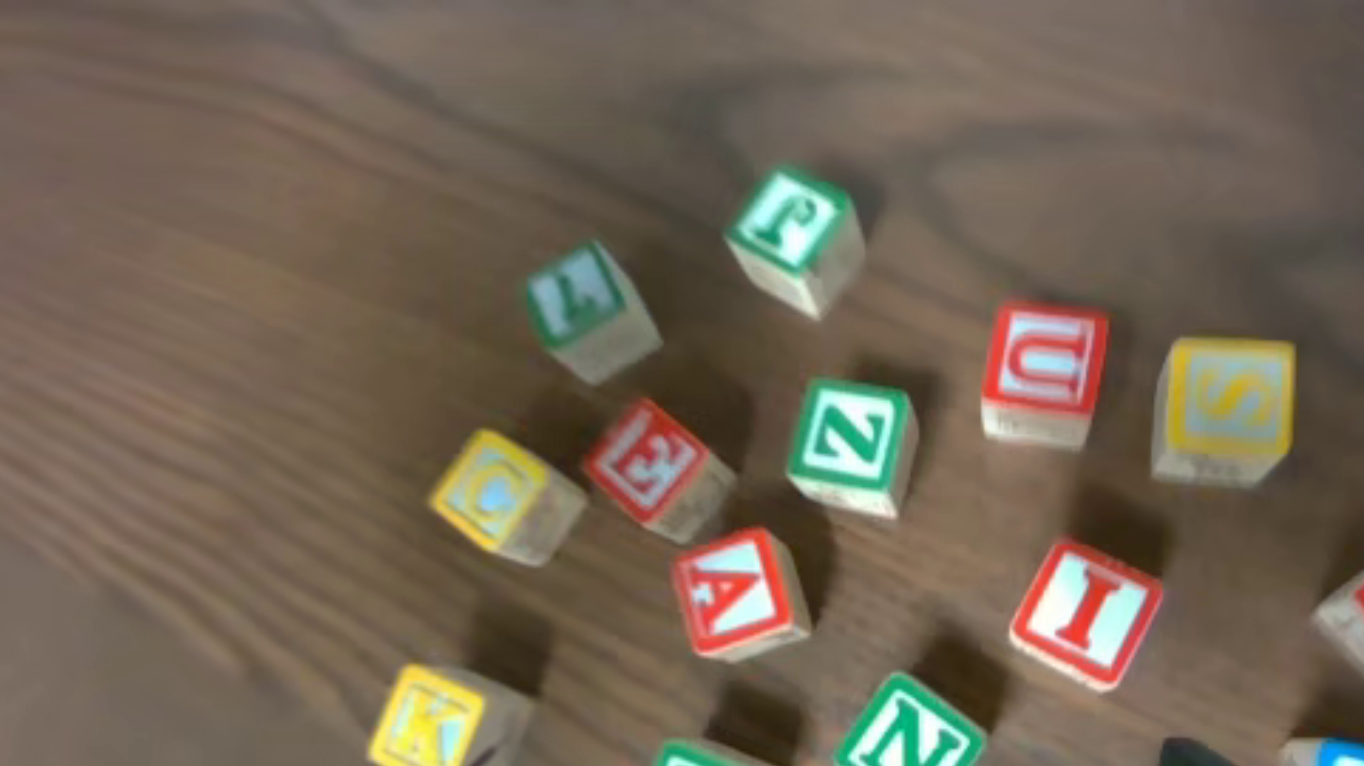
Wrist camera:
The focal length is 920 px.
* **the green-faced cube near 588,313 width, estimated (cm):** 3.4
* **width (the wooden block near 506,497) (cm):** 4.1
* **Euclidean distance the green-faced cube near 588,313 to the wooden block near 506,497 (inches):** 2.5
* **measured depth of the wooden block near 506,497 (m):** 0.282
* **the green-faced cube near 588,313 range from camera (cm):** 29.0
